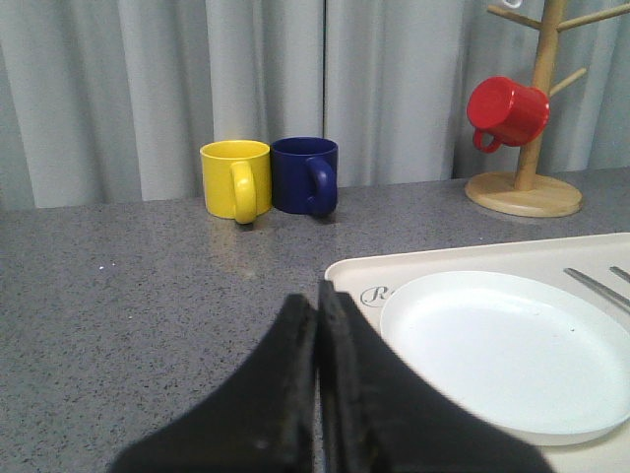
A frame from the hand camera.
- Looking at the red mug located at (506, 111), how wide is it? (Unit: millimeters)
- Probably around 92 mm.
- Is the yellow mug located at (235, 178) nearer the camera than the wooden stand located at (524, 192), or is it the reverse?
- the yellow mug
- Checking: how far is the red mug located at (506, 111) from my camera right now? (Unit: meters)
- 0.554 m.
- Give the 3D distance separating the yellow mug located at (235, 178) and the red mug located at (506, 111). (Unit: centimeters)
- 32.1 cm or so.
